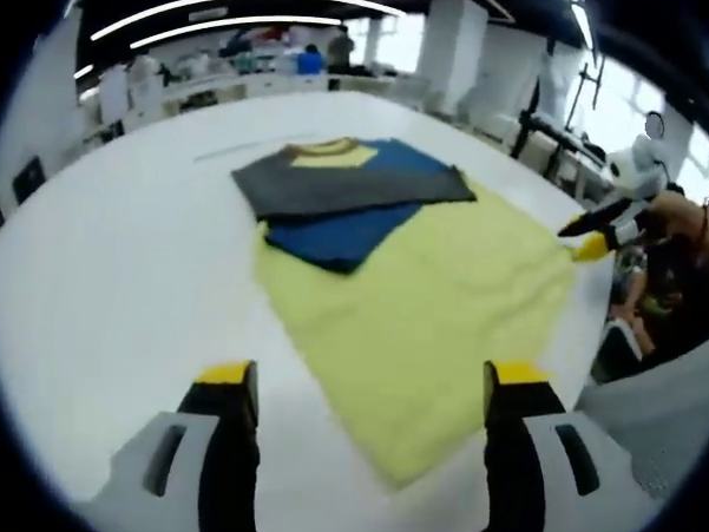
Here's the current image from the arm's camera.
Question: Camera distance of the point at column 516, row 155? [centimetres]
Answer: 72.2 cm

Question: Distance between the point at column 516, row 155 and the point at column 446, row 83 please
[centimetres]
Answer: 361.4 cm

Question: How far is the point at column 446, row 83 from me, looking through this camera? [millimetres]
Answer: 3098 mm

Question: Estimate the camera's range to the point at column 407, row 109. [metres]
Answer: 0.783 m

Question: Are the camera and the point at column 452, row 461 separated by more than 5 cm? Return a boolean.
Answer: True

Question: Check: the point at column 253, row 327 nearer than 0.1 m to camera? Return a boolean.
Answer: False

